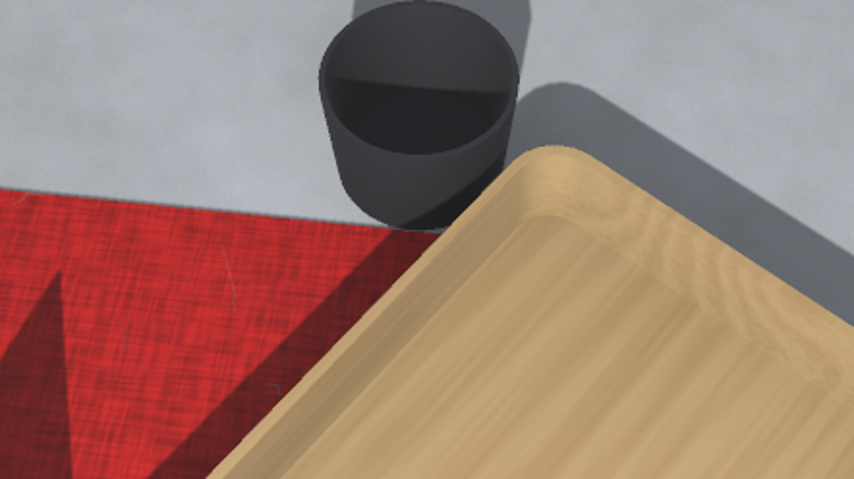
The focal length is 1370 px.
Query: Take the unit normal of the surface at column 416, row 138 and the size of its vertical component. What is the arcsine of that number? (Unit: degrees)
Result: 90°
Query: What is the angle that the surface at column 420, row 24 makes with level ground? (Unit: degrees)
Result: 86°
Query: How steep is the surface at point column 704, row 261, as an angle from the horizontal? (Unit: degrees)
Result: 90°
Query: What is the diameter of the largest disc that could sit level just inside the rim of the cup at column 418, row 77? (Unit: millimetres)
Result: 52 mm
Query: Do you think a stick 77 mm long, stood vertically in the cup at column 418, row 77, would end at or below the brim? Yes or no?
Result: no
